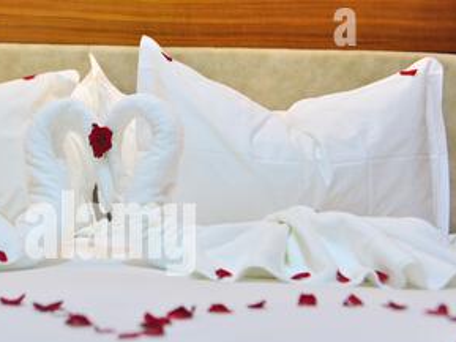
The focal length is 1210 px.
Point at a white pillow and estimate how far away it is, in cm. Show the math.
Position in the image: (308, 147)
Edges: (141, 131), (447, 159)
Apparent size = sqrt((447 - 141)^2 + (159 - 131)^2) = 307 px
True size: about 68.0 cm
Distance = focal length * true size / apparent size = 1210 * 68.0 / 307 = 268.0 cm
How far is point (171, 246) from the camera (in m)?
2.048
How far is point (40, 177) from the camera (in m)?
2.278
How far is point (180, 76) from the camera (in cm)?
273.3
